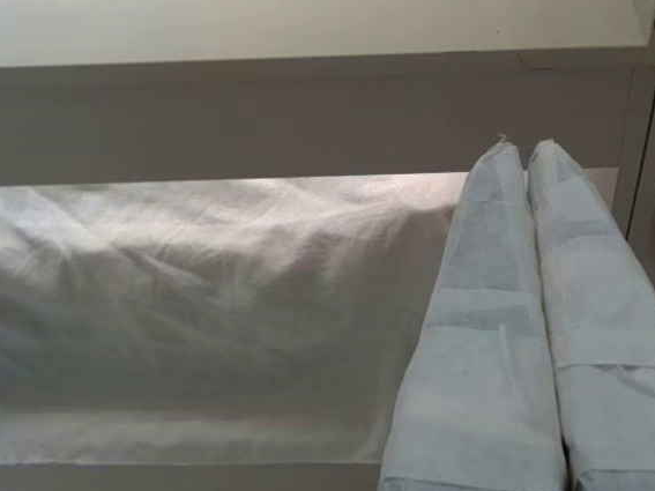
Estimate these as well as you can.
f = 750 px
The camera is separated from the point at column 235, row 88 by 45.6 centimetres.
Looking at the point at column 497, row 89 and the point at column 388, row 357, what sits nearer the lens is the point at column 497, row 89.
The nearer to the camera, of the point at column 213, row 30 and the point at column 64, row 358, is the point at column 213, row 30.
